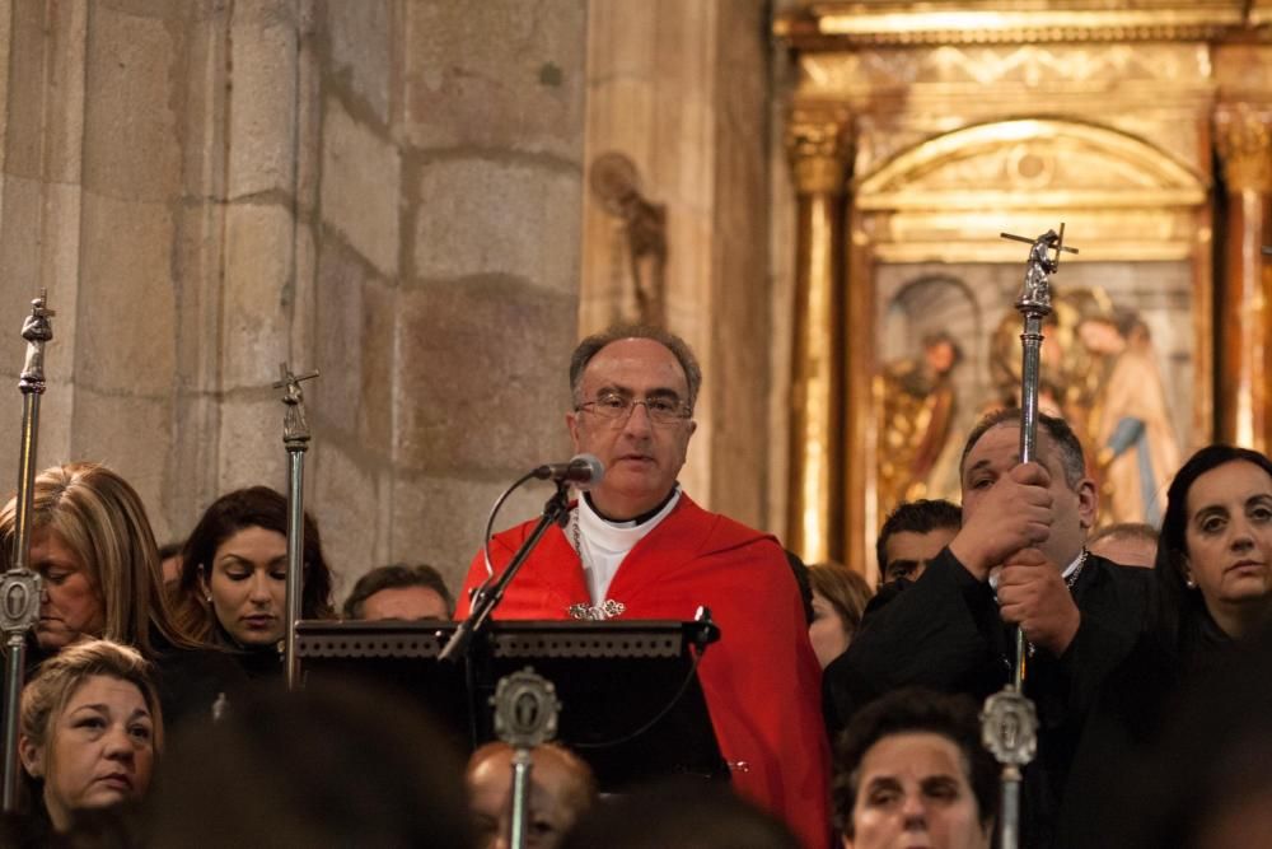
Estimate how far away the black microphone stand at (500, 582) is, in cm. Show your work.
Opposite edges: (570, 485), (442, 661)
Physical span ≈ 41.8 cm
Span in the image = √((570 − 442)² + (661 − 485)²) = 218 px
Focal length ≈ 4890 px
Distance from the camera = focal length × physical span / span in the image = 4890 × 41.8 / 218 = 937.6 cm
